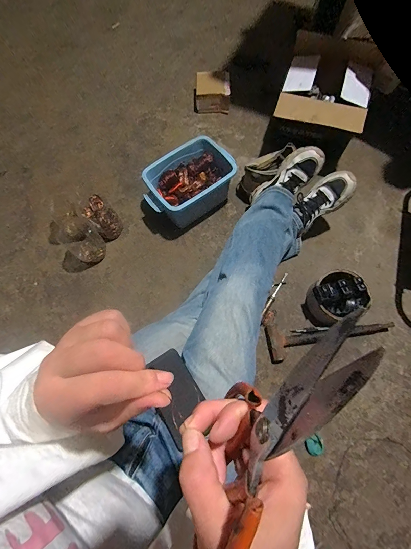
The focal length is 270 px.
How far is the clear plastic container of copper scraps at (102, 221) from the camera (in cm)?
92.4
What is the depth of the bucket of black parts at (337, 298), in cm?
75.6
